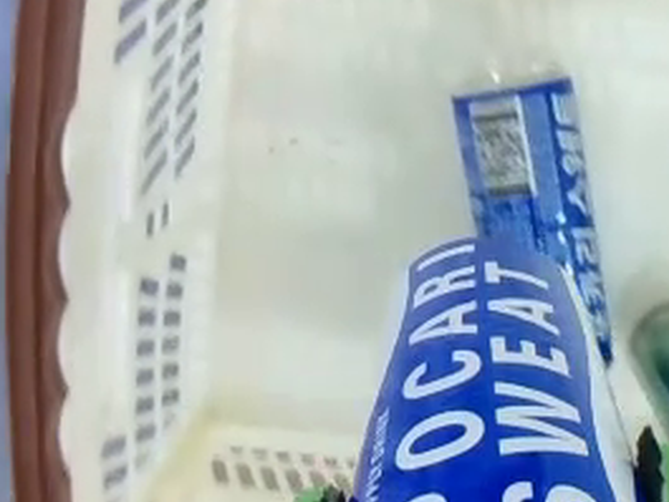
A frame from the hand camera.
Input: What's the range from the camera to the point at (66, 210) (centimetres)? Roughly is fine. Return JSON.
Output: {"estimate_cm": 24}
Input: How far off is the point at (422, 493) from whoever took this picture (centimetres)? Roughly is fine. Return JSON.
Output: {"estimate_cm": 12}
Input: Estimate depth: the point at (518, 392). In centimetres, please. Roughly is fine. Return JSON.
Output: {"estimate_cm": 14}
Input: Which is farther from the spot the photo was taken from, the point at (258, 414) or the point at (152, 452)? Return JSON.
Output: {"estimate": "point at (258, 414)"}
Input: Where along the depth axis is the point at (228, 230), counting from the camera (centimetres)? Roughly is fine. Return JSON.
Output: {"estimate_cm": 44}
Input: Checking: how far is the point at (440, 165) from my camera right now (centimetres)? Roughly is fine. Return JSON.
Output: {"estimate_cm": 42}
Input: Distance between the point at (228, 230) and the point at (66, 210) please
In centimetres, please. Roughly is fine. Return JSON.
Output: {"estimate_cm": 20}
